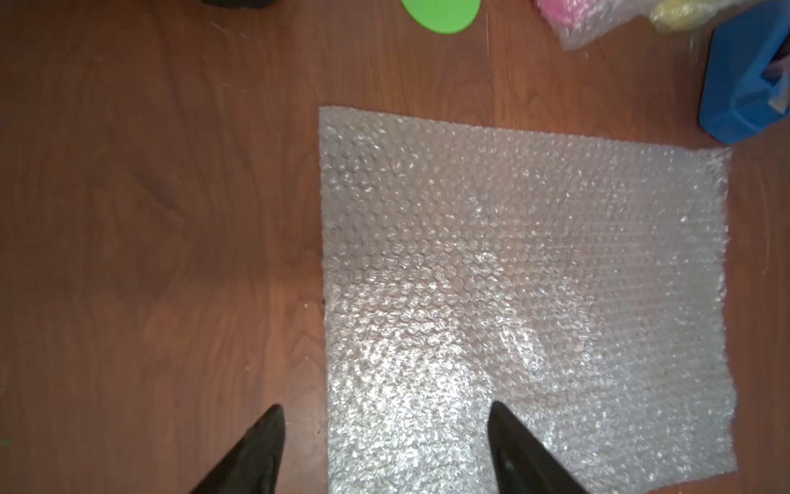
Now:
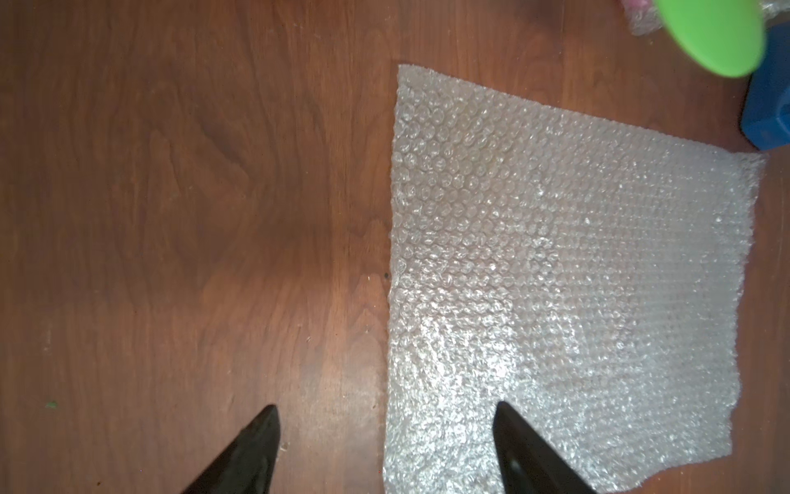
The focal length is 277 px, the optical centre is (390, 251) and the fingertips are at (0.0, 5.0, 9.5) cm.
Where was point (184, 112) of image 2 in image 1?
[124, 170]
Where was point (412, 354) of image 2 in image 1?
[353, 378]
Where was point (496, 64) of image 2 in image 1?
[422, 94]
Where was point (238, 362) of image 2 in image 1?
[179, 394]
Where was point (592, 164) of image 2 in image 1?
[532, 177]
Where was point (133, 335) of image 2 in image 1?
[80, 372]
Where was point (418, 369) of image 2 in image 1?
[360, 393]
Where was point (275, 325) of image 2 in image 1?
[214, 357]
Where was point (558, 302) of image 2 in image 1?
[509, 317]
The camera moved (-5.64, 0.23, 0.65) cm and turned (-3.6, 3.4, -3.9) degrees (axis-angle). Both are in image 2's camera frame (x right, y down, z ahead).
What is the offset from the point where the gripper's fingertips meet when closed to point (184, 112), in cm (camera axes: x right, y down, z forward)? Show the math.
Same point in image 1: (124, 170)
Lens distortion: small
Corrected for the turn = (124, 170) rotated by (3.6, -3.4, 3.9) degrees = (91, 125)
Shift in x = 91 - 184 = -93 px
Pixels from centre = 91 - 390 = -299 px
Depth = (focal length × move right - pixels from centre × move ahead) / shift = (277 × (-5.64) - (-299) × 0.65) / (-93) = (-1562.28 - (-194.35)) / (-93) = -1367.93 / (-93) = 14.7 cm
Right of the camera ≈ -11.0 cm
Down from the camera ≈ -7.0 cm
Offset = (right, down, depth) - fingertips = (-11.0, -7.0, 14.7) - (0.0, 5.0, 9.5) = (-11.0, -12.0, 5.2) cm
Between the fingers? no
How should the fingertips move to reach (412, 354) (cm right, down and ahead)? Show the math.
Same point in image 1: (353, 378)
Lens distortion: small
Corrected for the turn = (353, 378) rotated by (3.6, -3.4, 3.9) degrees = (329, 355)
Shift in x = 329 - 412 = -83 px
Pixels from centre = 329 - 390 = -61 px
Depth = (focal length × move right - pixels from centre × move ahead) / shift = (277 × (-5.64) - (-61) × 0.65) / (-83) = (-1562.28 - (-39.65)) / (-83) = -1522.63 / (-83) = 18.3 cm
Right of the camera ≈ 1.4 cm
Down from the camera ≈ 6.4 cm
Offset = (right, down, depth) - fingertips = (1.4, 6.4, 18.3) - (0.0, 5.0, 9.5) = (1.4, 1.4, 8.8) cm
Between the fingers? no
